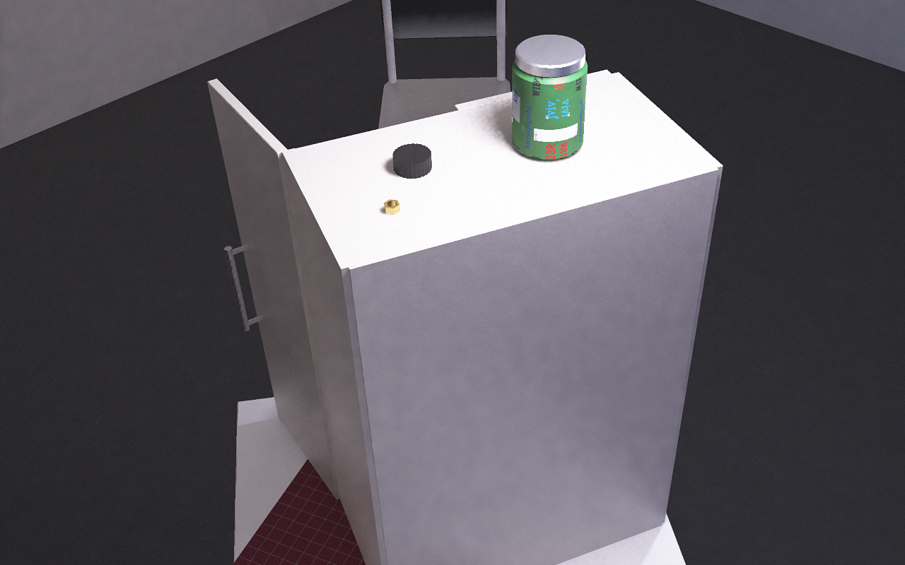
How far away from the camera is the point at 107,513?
107.49 inches

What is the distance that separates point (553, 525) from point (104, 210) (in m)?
2.833

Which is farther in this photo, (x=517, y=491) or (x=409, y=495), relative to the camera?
(x=517, y=491)

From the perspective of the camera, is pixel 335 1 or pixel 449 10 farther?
pixel 335 1

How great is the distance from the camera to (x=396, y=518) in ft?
4.303

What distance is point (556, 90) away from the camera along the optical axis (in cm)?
110.9

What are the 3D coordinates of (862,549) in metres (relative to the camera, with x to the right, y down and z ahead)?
(1.038, 0.675, 2.565)

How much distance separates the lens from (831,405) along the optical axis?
293.9 cm

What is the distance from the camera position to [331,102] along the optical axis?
4.374 m

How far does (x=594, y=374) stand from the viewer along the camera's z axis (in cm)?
128.8

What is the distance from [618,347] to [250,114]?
1.798 ft

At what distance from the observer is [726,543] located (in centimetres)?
259.1

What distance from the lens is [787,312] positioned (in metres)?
3.252

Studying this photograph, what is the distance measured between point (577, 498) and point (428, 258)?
0.542m

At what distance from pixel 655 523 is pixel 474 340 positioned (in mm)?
577

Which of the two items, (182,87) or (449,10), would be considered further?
(182,87)

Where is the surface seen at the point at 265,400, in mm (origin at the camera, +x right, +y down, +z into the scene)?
(-333, 211, 1809)
